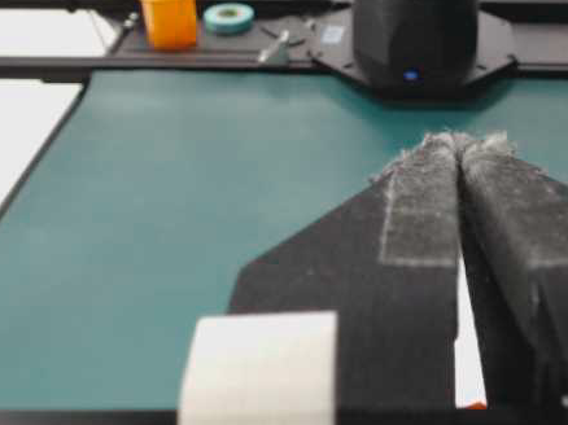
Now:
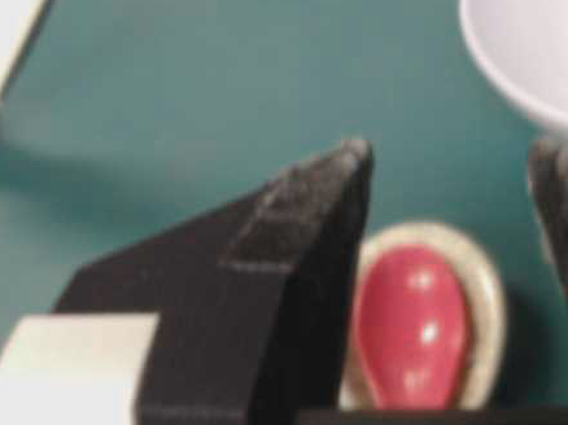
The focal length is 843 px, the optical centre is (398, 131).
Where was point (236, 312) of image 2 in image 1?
on the gripper
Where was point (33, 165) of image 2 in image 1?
out of view
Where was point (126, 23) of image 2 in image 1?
[17, 320]
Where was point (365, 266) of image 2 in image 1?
out of view
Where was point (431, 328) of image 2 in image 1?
out of view
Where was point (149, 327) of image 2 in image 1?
on the gripper
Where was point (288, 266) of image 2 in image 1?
on the gripper
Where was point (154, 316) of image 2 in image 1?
on the gripper
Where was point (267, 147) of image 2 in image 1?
out of view
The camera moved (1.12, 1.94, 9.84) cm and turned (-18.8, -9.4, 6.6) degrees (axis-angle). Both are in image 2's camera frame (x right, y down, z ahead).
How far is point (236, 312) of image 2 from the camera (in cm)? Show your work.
Match in image 1: it moves with the camera, so can't triangulate
Depth by eye ≈ 8.0 cm
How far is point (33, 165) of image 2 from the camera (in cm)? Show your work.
Match in image 1: out of view, so can't triangulate
Depth by eye ≈ 42.3 cm
